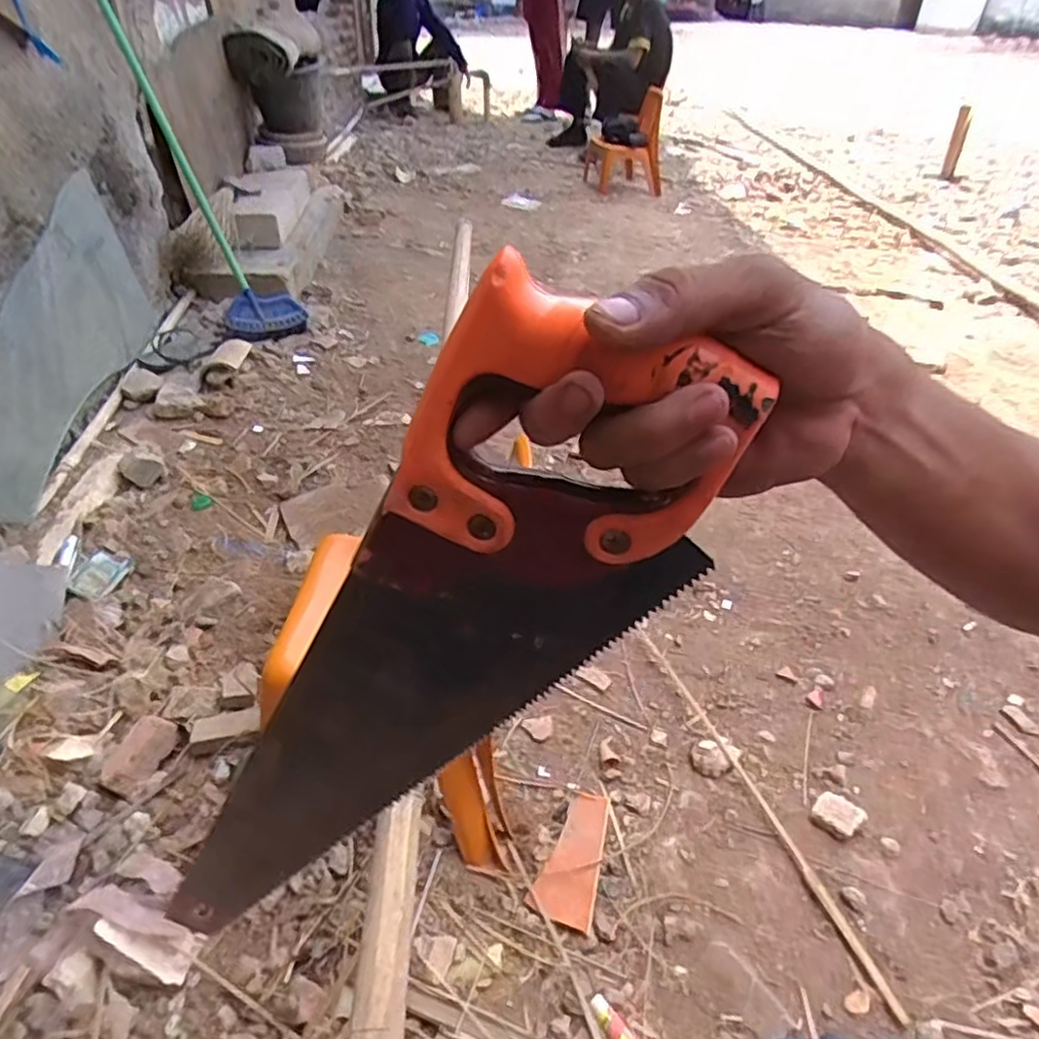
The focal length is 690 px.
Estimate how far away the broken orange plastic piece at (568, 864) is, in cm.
78.6
